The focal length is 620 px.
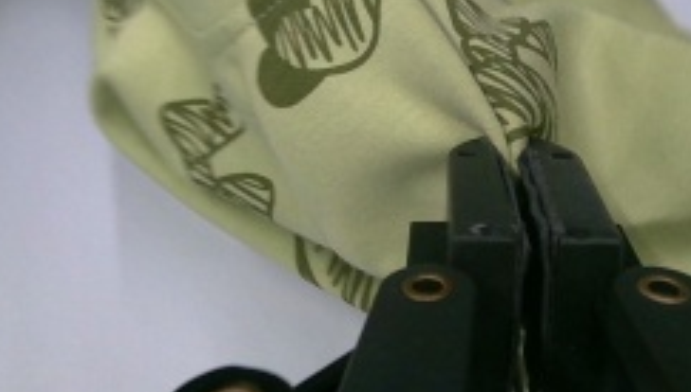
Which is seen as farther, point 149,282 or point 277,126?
point 149,282

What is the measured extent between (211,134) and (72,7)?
0.529 feet

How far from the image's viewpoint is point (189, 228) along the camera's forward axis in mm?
222

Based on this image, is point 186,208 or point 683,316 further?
point 186,208

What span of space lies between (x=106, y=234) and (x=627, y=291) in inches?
7.68

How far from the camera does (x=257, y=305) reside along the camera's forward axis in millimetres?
202

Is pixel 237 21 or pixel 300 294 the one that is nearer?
pixel 237 21

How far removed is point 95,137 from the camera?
25.1 cm

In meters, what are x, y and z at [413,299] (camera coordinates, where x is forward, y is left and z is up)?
(0.071, -0.008, -0.012)

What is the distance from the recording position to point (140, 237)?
22.4 centimetres

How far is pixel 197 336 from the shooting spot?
0.662 ft

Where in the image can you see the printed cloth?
(513, 72)

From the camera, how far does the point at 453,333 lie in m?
0.06

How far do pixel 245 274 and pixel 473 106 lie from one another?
0.11m

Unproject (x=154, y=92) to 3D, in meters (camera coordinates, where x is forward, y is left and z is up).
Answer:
(0.180, 0.052, 0.029)

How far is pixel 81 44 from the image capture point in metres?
0.28

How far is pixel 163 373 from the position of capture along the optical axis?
0.20m
